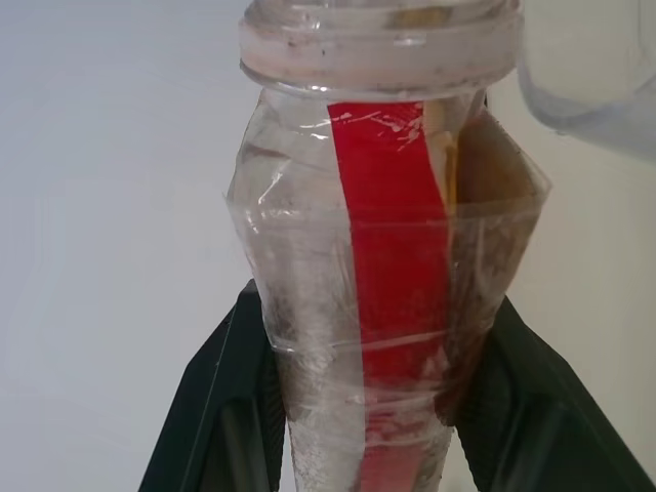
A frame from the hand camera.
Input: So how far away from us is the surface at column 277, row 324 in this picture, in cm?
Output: 6.5 centimetres, roughly.
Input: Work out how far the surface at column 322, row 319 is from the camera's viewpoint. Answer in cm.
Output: 6.0 centimetres.
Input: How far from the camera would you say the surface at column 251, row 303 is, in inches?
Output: 3.0 inches, roughly.
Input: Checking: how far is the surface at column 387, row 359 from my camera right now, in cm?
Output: It's about 6.1 centimetres away.
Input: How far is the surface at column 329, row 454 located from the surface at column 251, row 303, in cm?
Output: Looks like 3.2 centimetres.
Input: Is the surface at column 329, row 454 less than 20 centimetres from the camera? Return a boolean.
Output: True
